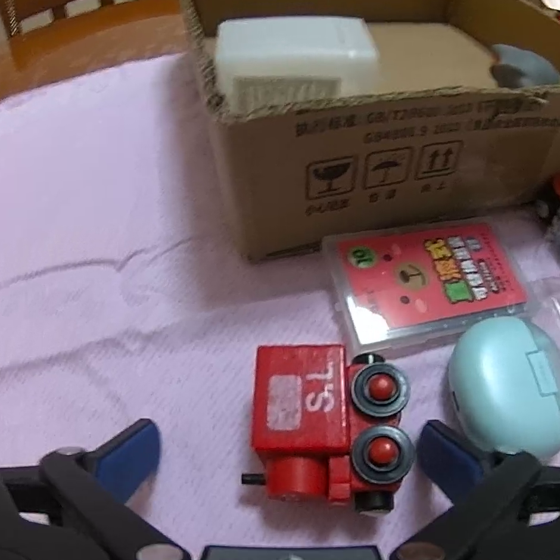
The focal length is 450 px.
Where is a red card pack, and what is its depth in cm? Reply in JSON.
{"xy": [419, 283], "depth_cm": 17.7}
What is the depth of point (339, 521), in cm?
13.9
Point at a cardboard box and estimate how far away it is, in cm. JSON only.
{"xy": [445, 143], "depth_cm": 16.2}
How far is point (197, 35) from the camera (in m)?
0.182
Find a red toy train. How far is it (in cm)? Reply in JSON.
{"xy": [326, 434], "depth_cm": 12.7}
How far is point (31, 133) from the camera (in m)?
0.265
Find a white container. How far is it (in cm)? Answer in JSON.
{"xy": [273, 60], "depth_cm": 19.1}
